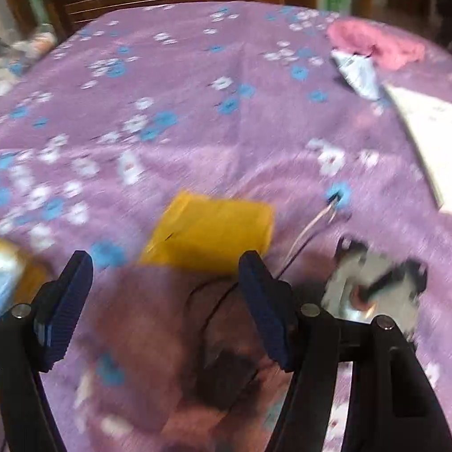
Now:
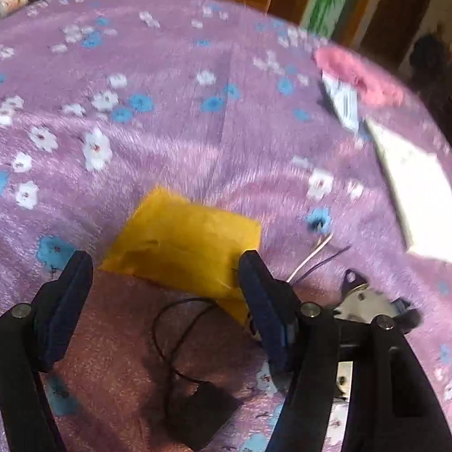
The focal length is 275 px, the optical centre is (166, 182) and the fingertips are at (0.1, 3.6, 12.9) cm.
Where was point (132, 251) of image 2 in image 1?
[163, 246]
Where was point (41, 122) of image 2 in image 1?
[81, 154]
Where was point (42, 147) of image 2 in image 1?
[86, 174]
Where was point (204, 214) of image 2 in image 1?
[221, 208]
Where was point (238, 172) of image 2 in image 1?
[250, 165]
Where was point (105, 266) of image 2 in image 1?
[141, 260]
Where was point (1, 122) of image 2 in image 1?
[49, 160]
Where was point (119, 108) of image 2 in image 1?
[148, 128]
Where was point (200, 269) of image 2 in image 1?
[222, 255]
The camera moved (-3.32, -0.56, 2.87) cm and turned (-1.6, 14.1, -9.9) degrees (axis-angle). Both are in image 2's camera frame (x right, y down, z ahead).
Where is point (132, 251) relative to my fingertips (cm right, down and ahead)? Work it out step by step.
Match in image 1: (163, 246)
Lens distortion: small
Without the rotation = (163, 246) rotated by (1.6, -14.1, 9.9) degrees = (83, 233)
Parallax in x = 83 − 132 = -49 px
Pixels from centre = 83 − 166 = -83 px
Depth = (focal length × move right − pixels from centre × move ahead) ÷ parallax = (275 × (-3.32) − (-83) × 2.87) ÷ (-49) = (-913 − (-238.21)) ÷ (-49) = -674.79 ÷ (-49) = 13.8 cm
Right of the camera = (x − centre x) × depth ÷ focal length = (132 − 166) × 13.8 ÷ 275 = -1.7 cm
Down from the camera = (y − centre y) × depth ÷ focal length = (251 − 182) × 13.8 ÷ 275 = 3.5 cm
Offset = (right, down, depth) − fingertips = (-1.7, 3.5, 13.8) − (0.1, 3.6, 12.9) = (-1.8, -0.1, 0.9) cm
Between the fingers? maybe
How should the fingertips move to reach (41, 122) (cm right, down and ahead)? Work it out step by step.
Match in image 1: (81, 154)
Lens distortion: too large to triangulate
Estimated depth ≈ 17.3 cm
Right of the camera ≈ -8.6 cm
Down from the camera ≈ -4.2 cm
Offset = (right, down, depth) − fingertips = (-8.6, -4.2, 17.3) − (0.1, 3.6, 12.9) = (-8.7, -7.8, 4.4) cm
Between the fingers? no
